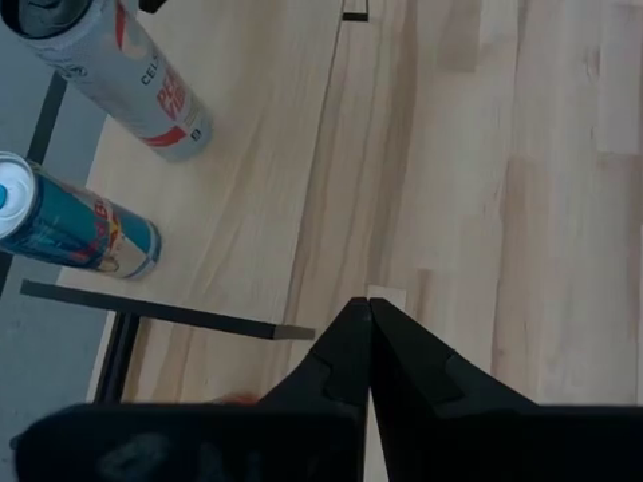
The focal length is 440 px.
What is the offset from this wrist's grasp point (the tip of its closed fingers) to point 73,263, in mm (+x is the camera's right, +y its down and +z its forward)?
(-171, -6, 170)

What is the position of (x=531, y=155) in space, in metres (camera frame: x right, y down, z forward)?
(0.234, -0.095, 0.478)

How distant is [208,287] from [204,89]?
177 millimetres

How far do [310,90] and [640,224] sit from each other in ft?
1.214

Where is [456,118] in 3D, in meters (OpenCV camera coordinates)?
(0.157, -0.143, 0.501)

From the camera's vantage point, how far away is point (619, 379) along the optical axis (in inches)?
16.25

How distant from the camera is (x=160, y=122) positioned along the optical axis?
12.03 inches

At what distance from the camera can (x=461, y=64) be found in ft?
1.694

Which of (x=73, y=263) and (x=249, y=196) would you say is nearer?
(x=73, y=263)

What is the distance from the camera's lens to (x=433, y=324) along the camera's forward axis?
0.451 metres

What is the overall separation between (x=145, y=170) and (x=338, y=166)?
0.219 metres

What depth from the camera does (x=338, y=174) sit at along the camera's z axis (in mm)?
507

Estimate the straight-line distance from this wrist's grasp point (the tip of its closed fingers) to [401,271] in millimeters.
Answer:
368

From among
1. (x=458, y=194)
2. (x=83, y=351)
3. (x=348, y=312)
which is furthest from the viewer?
(x=83, y=351)

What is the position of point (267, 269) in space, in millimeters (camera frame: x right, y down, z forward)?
(-42, 22, 338)

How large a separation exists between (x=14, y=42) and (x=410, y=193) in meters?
1.952

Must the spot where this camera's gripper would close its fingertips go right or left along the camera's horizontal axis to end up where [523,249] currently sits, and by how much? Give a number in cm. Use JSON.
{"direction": "right", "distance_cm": 20.2}

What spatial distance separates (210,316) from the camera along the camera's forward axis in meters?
0.302

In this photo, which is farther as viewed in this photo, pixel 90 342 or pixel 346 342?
pixel 90 342

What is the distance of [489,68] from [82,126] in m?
1.541

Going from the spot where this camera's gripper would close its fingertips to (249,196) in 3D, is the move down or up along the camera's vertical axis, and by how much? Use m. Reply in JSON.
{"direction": "up", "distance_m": 0.057}

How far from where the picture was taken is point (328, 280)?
0.479 meters

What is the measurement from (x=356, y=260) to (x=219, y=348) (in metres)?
0.180

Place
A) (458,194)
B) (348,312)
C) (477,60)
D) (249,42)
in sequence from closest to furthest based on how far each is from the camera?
(348,312), (249,42), (458,194), (477,60)

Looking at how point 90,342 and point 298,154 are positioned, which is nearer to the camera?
point 298,154

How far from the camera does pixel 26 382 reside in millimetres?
1394

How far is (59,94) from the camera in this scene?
1.645 m
